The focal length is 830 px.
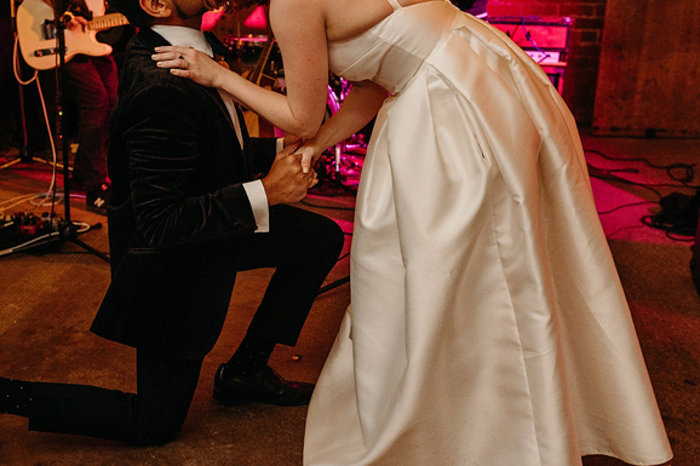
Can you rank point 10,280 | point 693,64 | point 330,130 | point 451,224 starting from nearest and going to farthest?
point 451,224
point 330,130
point 10,280
point 693,64

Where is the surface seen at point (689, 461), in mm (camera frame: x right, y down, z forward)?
(872, 590, 2231)

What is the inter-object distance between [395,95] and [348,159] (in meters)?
3.12

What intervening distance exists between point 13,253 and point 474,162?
246 centimetres

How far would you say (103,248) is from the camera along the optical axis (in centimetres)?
370

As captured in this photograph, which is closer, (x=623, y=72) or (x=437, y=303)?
(x=437, y=303)

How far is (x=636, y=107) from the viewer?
6254mm

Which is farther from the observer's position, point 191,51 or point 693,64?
point 693,64

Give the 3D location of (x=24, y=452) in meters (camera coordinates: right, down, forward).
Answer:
(-0.85, 0.57, 2.12)

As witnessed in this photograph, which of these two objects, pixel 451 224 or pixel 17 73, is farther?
pixel 17 73

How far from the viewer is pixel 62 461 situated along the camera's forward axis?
209 centimetres

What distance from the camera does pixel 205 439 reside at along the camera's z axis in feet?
7.29

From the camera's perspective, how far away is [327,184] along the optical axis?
4670 millimetres

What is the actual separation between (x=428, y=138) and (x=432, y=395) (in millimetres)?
570

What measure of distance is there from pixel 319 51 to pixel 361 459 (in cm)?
95

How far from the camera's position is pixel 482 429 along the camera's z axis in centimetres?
191

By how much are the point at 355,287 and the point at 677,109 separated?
5035 millimetres

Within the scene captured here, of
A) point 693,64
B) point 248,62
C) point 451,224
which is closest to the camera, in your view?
point 451,224

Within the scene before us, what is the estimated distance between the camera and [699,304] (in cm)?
326

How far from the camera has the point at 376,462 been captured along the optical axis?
1936 mm

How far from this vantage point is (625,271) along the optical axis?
3566 millimetres

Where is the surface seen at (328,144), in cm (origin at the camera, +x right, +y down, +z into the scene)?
(-6, -23, 212)

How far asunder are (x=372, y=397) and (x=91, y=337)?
129cm
